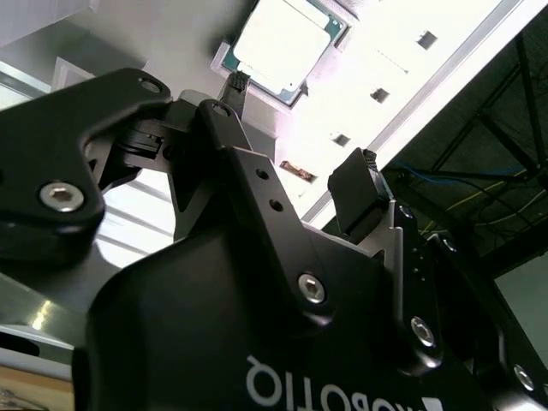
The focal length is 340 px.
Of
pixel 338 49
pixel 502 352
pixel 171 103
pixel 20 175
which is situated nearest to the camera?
pixel 20 175

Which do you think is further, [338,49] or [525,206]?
[525,206]

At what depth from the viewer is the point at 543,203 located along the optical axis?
1336mm

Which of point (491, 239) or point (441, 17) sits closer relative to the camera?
point (441, 17)

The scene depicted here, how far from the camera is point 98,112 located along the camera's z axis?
0.272 feet

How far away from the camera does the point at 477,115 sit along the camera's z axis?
42.19 inches

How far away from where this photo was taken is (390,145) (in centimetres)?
24.5

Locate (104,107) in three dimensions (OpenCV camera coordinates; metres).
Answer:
(-0.042, -0.025, 0.086)

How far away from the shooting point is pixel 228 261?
0.075 m

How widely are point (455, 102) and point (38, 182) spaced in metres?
1.209

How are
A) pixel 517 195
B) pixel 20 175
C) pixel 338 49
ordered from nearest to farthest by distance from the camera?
pixel 20 175 → pixel 338 49 → pixel 517 195

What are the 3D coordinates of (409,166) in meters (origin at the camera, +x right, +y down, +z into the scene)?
(0.492, -0.135, 1.211)

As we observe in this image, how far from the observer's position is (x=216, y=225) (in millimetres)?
84

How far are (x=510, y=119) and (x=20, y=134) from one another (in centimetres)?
132.7

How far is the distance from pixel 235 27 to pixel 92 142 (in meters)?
0.144

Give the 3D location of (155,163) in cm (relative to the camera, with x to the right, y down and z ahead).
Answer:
(-3.9, -1.4, 11.3)

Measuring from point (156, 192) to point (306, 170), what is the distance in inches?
4.80

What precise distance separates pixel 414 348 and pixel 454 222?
4.944ft

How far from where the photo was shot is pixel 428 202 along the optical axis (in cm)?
132.3

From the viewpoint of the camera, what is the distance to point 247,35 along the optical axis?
18.0cm

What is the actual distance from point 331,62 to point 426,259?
14.5 centimetres

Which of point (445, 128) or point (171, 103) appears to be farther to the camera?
point (445, 128)

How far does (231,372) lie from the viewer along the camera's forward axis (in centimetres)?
5.8
